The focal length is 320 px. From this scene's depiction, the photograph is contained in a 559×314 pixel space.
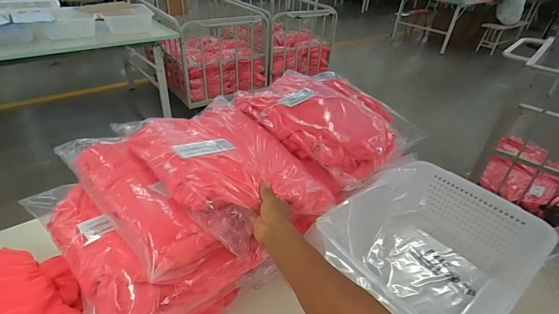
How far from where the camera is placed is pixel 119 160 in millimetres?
648

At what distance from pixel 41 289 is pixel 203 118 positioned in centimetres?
44.1

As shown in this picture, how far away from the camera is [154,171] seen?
57.8cm

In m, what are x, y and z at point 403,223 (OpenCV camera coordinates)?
(0.323, 0.174, 0.823)

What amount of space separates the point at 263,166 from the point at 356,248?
28.7 centimetres

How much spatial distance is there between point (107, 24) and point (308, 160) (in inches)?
70.19

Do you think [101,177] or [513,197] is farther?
[513,197]

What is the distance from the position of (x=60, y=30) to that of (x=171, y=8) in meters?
1.02

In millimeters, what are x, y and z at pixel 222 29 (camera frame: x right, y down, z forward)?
(-488, -1098, 2718)

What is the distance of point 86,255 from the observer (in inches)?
20.93

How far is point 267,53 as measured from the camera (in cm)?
243.4

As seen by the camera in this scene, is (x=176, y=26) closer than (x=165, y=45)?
Yes

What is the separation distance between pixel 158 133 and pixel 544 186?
70.14 inches

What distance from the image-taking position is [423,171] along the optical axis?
0.83 metres

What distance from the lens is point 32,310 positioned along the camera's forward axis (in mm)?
529

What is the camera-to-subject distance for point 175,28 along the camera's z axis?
2059mm

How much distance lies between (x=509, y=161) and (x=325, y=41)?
1668 mm

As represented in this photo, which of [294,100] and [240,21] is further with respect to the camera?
[240,21]

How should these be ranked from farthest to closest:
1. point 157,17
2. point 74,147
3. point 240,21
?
point 240,21 → point 157,17 → point 74,147

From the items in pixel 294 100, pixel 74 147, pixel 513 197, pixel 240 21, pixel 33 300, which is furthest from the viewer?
pixel 240 21

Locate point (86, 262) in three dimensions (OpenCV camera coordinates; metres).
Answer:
(-0.319, 0.175, 0.521)

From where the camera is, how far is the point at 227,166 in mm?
583

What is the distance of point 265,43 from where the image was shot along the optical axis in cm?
238.7
